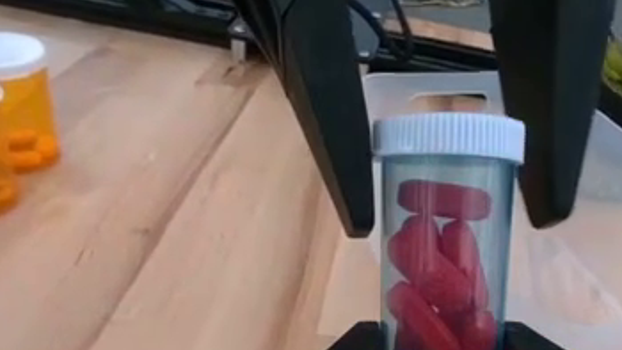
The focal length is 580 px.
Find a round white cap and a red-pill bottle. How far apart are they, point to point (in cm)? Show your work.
Round white cap: pixel (9, 54), depth: about 29.9 cm
Red-pill bottle: pixel (452, 153), depth: about 9.4 cm
Gap across the image: about 22.6 cm
Depth gap = 29.9 - 9.4 = 20.5 cm
Total distance = sqrt(gap across the image^2 + depth gap^2) = sqrt(22.6^2 + 20.5^2) = 30.5 cm
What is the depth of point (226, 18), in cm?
49.9
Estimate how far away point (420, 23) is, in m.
0.64
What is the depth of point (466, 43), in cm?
61.0
